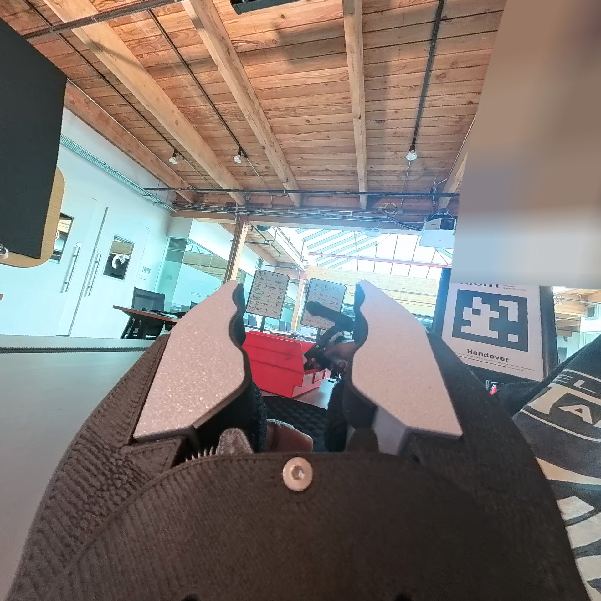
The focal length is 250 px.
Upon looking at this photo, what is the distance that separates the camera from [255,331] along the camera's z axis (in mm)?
512

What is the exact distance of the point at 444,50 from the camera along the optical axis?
2187 mm

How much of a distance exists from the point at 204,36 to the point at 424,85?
204.7cm

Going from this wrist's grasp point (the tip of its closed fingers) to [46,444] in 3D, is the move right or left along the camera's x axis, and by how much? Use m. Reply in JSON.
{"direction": "left", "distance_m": 0.197}

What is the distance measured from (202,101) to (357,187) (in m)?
2.540

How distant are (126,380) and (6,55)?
0.787m

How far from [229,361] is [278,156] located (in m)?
4.208

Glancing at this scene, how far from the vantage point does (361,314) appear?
3.94 inches

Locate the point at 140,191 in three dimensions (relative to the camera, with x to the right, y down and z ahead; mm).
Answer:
(-3089, -2111, 4865)

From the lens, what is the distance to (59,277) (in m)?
4.015

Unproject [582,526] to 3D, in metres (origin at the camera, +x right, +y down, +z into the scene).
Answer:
(0.180, 0.144, 0.161)

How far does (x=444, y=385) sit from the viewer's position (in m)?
0.071

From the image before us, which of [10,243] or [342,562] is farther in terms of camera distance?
[10,243]

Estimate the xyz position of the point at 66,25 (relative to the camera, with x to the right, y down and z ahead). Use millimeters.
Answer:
(-1993, -2343, 2148)

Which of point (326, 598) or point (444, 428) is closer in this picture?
point (326, 598)

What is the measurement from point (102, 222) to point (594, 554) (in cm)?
588.9

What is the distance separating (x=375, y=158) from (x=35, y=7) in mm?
3920

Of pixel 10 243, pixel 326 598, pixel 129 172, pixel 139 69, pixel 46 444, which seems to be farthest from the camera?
pixel 129 172

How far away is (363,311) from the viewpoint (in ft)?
0.329

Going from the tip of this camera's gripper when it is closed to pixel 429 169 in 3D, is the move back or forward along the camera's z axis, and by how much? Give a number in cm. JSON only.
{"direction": "forward", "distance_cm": 342.5}

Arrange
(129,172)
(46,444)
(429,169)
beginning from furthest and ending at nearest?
(129,172), (429,169), (46,444)

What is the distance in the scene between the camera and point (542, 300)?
2.027 feet

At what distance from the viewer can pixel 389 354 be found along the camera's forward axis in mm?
81

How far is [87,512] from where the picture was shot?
48mm

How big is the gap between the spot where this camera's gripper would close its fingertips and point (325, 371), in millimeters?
468

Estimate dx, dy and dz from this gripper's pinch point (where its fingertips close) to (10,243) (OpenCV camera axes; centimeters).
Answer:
(-50.2, -8.9, 29.3)

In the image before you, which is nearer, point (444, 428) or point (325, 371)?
point (444, 428)
